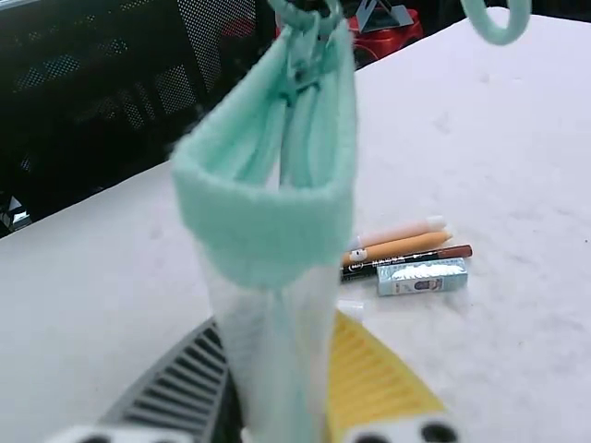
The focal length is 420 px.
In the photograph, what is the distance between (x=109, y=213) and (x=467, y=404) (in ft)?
1.15

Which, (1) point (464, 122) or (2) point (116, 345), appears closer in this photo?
(2) point (116, 345)

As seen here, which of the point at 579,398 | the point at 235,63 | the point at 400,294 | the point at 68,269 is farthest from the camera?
the point at 235,63

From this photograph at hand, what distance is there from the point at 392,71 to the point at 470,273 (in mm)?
333

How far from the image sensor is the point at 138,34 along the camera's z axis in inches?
19.41

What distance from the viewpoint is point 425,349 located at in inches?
10.06

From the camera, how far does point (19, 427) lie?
26.4 cm

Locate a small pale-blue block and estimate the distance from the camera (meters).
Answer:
[421, 277], 0.274 meters

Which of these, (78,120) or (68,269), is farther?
(78,120)

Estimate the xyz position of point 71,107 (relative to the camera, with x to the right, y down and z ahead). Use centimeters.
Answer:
(-28.0, -14.4, 52.3)

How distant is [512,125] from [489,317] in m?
0.23

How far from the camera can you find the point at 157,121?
60.4cm

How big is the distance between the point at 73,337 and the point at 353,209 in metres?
0.23

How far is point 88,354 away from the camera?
0.973 feet

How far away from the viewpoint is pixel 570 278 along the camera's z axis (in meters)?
0.27

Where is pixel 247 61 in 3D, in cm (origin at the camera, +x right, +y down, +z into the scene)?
(-7.3, -24.7, 63.8)

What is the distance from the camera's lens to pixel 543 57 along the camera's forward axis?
49.3 centimetres

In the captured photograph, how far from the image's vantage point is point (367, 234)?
0.32m
